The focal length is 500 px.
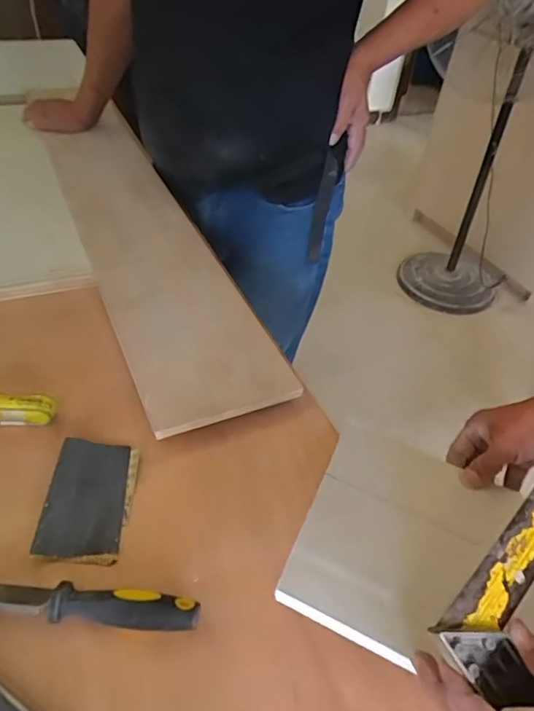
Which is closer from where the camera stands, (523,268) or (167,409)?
(167,409)

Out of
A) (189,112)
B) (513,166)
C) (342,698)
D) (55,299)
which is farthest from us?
(513,166)

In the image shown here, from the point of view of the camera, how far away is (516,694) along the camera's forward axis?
0.298 metres

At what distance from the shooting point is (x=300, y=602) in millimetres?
361

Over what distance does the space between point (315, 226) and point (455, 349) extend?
4.577 ft

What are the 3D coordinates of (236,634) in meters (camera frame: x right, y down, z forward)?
(-0.024, 0.225, 0.403)

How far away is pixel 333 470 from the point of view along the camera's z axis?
1.586 feet

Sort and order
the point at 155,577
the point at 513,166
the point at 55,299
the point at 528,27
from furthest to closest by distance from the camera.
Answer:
the point at 513,166 > the point at 528,27 > the point at 55,299 > the point at 155,577

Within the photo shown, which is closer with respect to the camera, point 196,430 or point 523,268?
point 196,430

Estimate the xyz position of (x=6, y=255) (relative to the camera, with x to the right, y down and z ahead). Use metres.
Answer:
(-0.599, -0.231, 1.152)

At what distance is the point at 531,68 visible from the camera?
1.592 m

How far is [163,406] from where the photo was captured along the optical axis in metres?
0.529

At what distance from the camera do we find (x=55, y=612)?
0.381 metres

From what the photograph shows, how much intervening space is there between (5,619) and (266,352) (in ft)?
1.165

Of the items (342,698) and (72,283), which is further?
(72,283)

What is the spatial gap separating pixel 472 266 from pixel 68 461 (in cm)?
205.1

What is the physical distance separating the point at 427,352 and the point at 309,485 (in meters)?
1.665

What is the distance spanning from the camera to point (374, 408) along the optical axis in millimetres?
1981

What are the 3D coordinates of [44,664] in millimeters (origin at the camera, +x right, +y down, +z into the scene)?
(-164, 228, 369)

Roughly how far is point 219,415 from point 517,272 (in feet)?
6.204

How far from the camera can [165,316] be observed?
2.019ft

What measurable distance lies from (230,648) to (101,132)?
1.013 meters

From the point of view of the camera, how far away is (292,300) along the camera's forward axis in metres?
1.014
